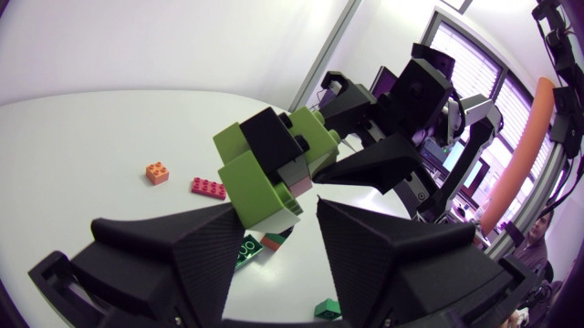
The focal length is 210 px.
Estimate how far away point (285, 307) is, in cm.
22.2
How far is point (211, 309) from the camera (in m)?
0.069
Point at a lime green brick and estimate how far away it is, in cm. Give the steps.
Position in the image: (258, 199)
Endpoints: (240, 154), (270, 214)
Apparent size = sqrt((270 - 240)**2 + (214 - 154)**2) = 67 px
Actual size ~ 2.9 cm
Depth = focal length * actual size / apparent size = 210 * 2.9 / 67 = 9.1 cm
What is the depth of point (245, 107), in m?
0.850
